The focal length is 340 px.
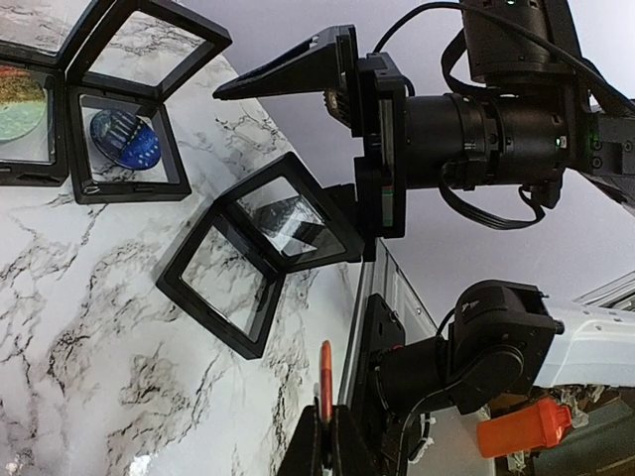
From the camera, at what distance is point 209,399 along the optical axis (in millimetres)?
144

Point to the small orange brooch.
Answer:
(324,377)

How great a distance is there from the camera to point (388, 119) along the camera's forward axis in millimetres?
155

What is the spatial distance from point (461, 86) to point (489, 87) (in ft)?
0.06

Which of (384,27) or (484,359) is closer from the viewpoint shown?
(484,359)

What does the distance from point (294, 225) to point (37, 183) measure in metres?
0.15

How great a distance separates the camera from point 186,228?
0.18 metres

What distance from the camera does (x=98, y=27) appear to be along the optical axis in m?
0.11

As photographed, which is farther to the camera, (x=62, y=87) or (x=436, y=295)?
(x=436, y=295)

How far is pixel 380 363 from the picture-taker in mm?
263

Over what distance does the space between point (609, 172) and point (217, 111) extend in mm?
281

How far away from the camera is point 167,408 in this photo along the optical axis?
0.12 meters

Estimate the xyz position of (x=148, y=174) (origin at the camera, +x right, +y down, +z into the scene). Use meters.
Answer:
(-0.094, -0.038, 0.160)

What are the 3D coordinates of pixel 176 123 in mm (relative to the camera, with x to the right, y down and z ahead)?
(-102, -84, 205)

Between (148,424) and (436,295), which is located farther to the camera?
(436,295)

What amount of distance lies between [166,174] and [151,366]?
10.3 cm

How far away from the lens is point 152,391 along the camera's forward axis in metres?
0.12

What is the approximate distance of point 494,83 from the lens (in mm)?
164
